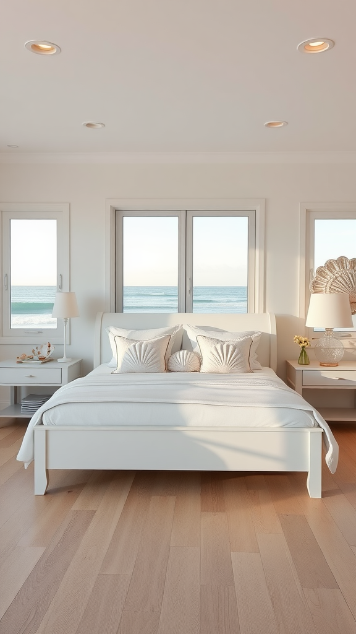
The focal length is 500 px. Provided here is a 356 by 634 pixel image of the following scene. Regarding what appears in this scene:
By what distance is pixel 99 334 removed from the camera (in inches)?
193

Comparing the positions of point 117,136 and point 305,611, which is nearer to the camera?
point 305,611

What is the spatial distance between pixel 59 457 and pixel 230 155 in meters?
3.28

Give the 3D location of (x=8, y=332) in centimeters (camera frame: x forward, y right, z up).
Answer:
(514, -174, -16)

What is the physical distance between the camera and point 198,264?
203 inches

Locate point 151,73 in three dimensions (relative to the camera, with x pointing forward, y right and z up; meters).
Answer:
(3.11, -0.17, 1.51)

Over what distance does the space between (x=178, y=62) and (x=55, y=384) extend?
2.92 metres

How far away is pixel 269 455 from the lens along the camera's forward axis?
3033 millimetres

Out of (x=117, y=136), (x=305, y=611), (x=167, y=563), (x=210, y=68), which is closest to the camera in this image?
(x=305, y=611)

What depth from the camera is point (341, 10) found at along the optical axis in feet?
7.81

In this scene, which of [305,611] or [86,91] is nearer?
[305,611]

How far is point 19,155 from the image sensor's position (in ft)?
16.3

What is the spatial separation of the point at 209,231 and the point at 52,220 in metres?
1.61

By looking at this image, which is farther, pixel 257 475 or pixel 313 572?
pixel 257 475

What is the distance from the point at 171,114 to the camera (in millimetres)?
3826

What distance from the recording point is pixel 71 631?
1.80m

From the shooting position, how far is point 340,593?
204cm

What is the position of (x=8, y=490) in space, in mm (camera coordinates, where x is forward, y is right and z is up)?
(3152, -1065, -1093)

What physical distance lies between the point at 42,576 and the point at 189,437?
1.18m

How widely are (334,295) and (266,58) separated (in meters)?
2.21

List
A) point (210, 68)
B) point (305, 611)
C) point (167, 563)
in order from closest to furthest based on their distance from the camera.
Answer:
1. point (305, 611)
2. point (167, 563)
3. point (210, 68)

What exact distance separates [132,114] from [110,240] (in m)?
1.46

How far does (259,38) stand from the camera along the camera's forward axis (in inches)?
105
